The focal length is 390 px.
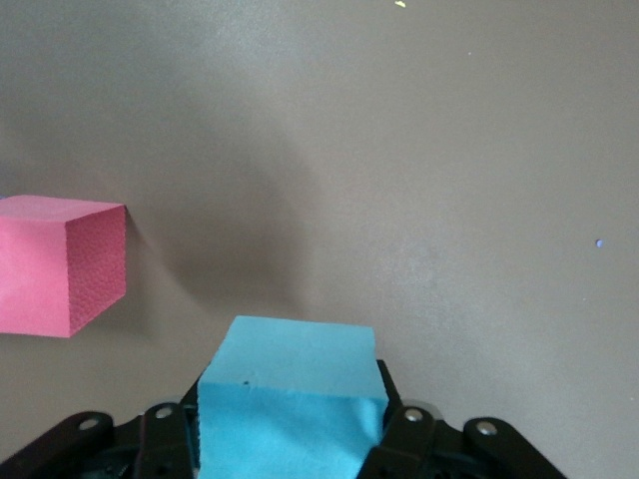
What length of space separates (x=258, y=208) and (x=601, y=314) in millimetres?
248

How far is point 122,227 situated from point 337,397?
18.1cm

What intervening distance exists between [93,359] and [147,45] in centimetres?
20.2

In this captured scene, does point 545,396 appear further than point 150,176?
Yes

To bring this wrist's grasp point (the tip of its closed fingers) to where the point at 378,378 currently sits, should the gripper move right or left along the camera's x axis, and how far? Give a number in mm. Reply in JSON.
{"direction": "right", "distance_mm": 30}

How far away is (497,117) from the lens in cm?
23.3

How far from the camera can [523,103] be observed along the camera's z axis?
0.761 ft

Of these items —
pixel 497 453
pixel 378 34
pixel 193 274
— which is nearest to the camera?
pixel 497 453

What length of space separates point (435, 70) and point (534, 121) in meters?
0.070

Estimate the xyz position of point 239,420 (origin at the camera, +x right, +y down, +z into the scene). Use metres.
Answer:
(-0.026, 0.055, 0.121)

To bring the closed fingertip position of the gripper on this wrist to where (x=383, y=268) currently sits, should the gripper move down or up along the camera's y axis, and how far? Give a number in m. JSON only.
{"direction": "up", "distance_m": 0.046}

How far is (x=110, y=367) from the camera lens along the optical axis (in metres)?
0.260

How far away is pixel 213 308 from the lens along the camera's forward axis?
25.4cm

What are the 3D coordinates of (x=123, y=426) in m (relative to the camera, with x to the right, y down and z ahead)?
(-0.060, 0.055, 0.115)

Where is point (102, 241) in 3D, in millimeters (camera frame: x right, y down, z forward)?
(-121, -1, 212)

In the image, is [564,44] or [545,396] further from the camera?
[545,396]

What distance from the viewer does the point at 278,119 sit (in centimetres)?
22.7

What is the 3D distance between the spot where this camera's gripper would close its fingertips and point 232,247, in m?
0.110

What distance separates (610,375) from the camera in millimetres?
281

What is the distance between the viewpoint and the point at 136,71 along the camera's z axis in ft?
0.713

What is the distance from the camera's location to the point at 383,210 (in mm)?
243

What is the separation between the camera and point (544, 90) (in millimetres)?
231

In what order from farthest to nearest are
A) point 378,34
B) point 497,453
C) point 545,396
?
point 545,396 > point 378,34 > point 497,453

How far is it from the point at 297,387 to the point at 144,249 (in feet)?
0.539

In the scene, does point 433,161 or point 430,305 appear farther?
point 430,305

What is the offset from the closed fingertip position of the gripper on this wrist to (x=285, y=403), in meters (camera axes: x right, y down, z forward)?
(-0.001, -0.012, -0.044)

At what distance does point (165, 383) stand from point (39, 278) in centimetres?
11.7
